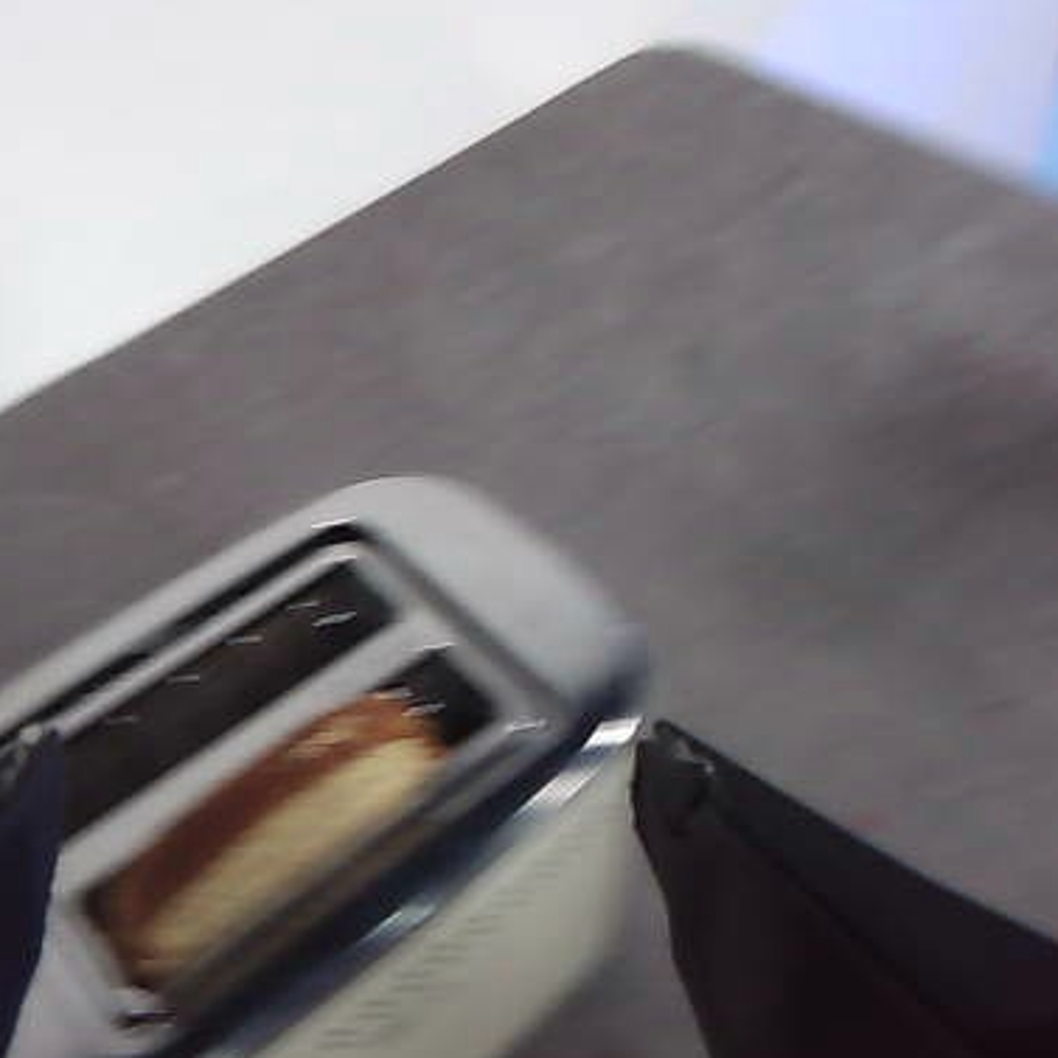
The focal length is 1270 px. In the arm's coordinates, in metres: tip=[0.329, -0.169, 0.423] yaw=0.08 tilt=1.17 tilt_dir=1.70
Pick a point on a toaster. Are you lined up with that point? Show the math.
Toaster: at (559, 683)
Where the gripper would land if lowered straight down: below the image
Error right in the image: about 0.039 m
Error up in the image: about 0.189 m
Image right, in the arm's axes = (cos(yaw), sin(yaw)) = (cos(0.08), sin(0.08)) = (0.997, 0.080)
Image up, in the arm's axes = (-sin(yaw), cos(yaw)) = (-0.080, 0.997)
Move = error right * image right + error up * image up = 0.039 * (0.997, 0.080) + 0.189 * (-0.080, 0.997) = (0.024, 0.192) m
Goal = tip + move = (0.329, -0.169) + (0.024, 0.192) = (0.353, 0.023) m
Distance to move = sqrt(0.024^2 + 0.192^2) = 0.193 m
Lined up (within 0.02 m)? 0.193 >= 0.02, so no
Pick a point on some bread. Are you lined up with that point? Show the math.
Bread: at (282, 832)
Where the gripper would land if lowered straight down: below the image
Error right in the image: about -0.052 m
Error up in the image: about 0.140 m
Image right, in the arm's axes = (cos(yaw), sin(yaw)) = (cos(0.08), sin(0.08)) = (0.997, 0.080)
Image up, in the arm's axes = (-sin(yaw), cos(yaw)) = (-0.080, 0.997)
Move = error right * image right + error up * image up = -0.052 * (0.997, 0.080) + 0.140 * (-0.080, 0.997) = (-0.063, 0.135) m
Goal = tip + move = (0.329, -0.169) + (-0.063, 0.135) = (0.266, -0.034) m
Distance to move = sqrt((-0.063)^2 + 0.135^2) = 0.149 m
Lined up (within 0.02 m)? 0.149 >= 0.02, so no
